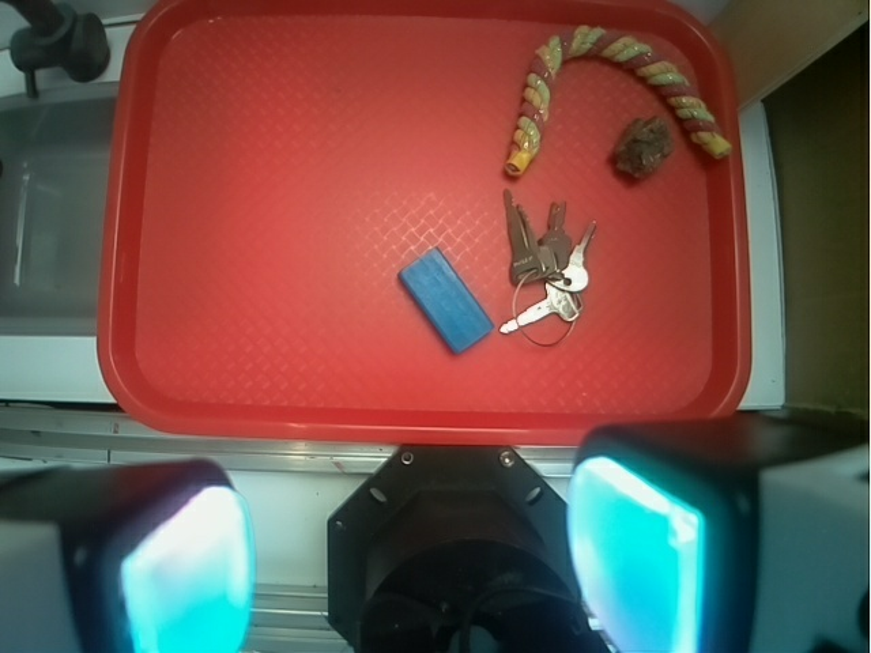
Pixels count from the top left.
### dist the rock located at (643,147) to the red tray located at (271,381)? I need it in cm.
approx. 27.8 centimetres

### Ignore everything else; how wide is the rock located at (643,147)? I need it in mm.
approx. 38 millimetres

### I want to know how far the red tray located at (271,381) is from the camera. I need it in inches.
approx. 11.3 inches

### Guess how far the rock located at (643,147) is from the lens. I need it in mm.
approx. 273 millimetres

